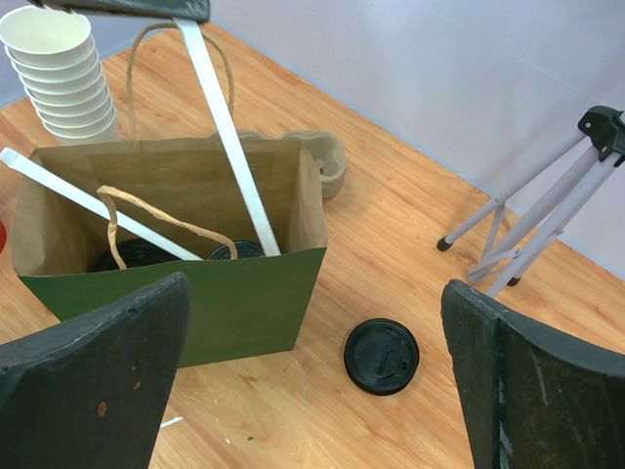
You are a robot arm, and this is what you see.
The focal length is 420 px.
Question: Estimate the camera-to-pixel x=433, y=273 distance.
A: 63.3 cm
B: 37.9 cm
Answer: A: 63.3 cm

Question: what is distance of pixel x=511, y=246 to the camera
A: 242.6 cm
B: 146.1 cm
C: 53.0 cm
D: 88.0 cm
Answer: C: 53.0 cm

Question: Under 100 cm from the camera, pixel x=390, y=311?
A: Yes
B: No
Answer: A: Yes

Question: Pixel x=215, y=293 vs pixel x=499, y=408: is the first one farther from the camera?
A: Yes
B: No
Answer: A: Yes

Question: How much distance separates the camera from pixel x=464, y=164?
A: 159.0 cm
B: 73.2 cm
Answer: B: 73.2 cm

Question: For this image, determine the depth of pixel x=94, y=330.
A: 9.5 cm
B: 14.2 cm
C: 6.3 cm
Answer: A: 9.5 cm

